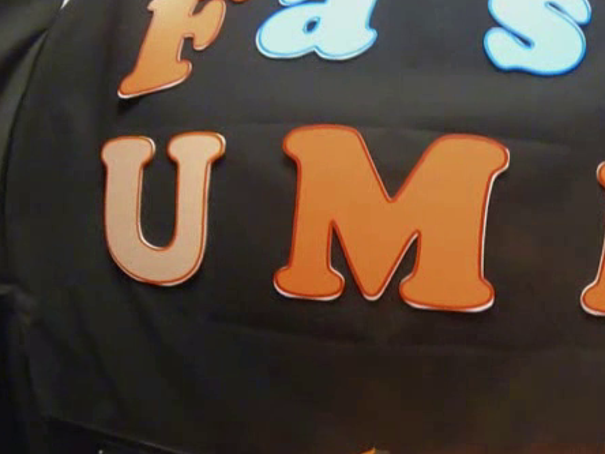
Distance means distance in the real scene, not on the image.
1. distance from point (327, 205) to point (500, 107)?
roughly 32.1 cm
2. I'm checking: point (459, 12) further than 34 cm from the camera?
yes
3. Find the real distance, not the image one, between point (459, 12) and point (405, 450).
Straight line: 86.7 cm.
